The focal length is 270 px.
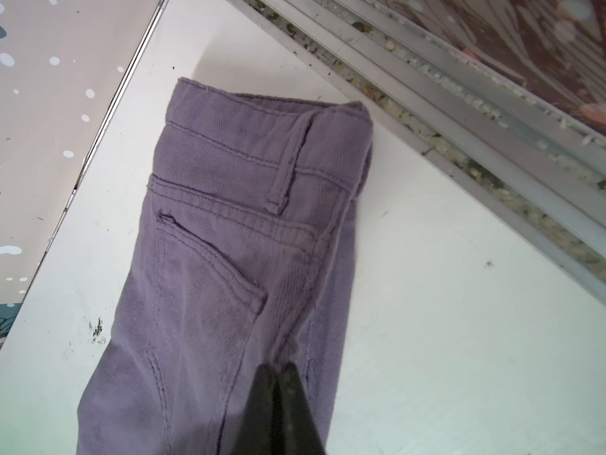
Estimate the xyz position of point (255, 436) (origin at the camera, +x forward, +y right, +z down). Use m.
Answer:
(0.062, -0.012, 0.046)

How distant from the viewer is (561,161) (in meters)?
0.182

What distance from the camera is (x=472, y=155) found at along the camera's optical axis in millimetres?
171

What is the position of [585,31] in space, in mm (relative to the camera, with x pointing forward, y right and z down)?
(121, 114, -75)

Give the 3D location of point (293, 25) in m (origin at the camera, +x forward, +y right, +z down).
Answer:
(0.218, -0.009, -0.155)

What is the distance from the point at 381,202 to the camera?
0.169 meters

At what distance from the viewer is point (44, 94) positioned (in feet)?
0.826

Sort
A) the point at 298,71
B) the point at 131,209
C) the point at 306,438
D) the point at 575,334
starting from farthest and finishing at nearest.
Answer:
the point at 131,209 → the point at 298,71 → the point at 575,334 → the point at 306,438

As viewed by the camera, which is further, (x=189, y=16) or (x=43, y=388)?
(x=43, y=388)

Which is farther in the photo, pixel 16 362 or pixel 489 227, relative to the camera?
pixel 16 362

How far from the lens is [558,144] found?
7.14 inches

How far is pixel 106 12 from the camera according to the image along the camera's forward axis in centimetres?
24.6

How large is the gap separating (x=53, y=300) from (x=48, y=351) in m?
0.064

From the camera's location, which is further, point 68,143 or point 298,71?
point 68,143

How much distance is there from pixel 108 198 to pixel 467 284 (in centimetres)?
33.2

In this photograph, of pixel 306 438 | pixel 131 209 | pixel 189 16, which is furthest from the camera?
pixel 131 209

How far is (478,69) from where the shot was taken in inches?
7.63

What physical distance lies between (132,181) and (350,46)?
23.3 centimetres

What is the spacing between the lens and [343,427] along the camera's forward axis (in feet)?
0.576

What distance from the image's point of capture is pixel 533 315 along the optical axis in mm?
143

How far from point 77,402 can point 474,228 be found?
0.432 metres

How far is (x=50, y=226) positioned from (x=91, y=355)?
0.191m

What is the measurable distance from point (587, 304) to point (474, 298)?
4.2cm
